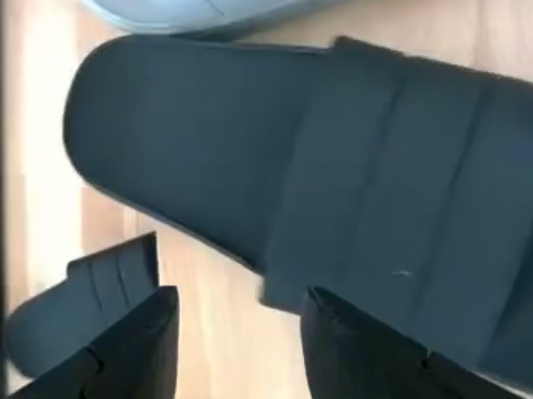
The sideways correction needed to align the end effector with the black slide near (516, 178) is 93mm right.
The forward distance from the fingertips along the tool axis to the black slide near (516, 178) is 59mm.
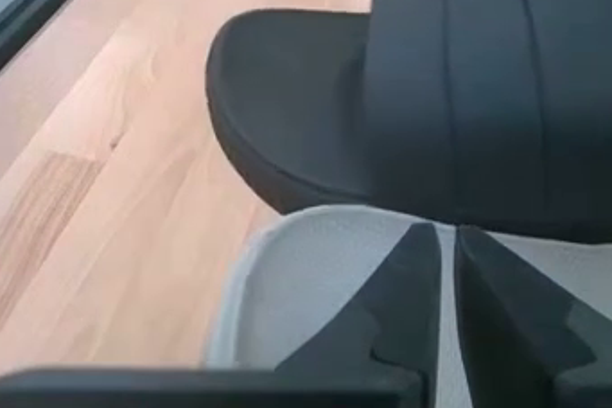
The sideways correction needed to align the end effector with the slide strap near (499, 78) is 18mm right.
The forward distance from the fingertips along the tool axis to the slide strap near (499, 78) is 53mm.
